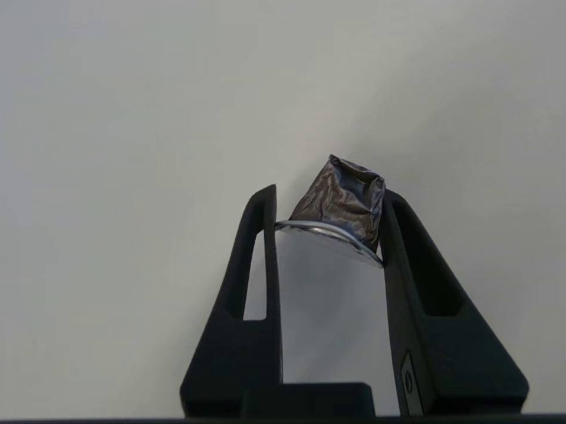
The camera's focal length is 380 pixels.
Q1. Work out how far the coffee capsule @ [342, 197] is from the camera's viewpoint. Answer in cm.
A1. 11.3

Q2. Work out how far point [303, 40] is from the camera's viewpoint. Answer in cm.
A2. 15.9

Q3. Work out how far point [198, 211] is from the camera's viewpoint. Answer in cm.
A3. 17.4

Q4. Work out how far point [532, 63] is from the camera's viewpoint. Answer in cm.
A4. 14.5

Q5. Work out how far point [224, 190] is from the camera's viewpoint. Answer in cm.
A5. 17.1

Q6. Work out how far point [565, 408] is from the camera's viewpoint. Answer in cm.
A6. 15.4

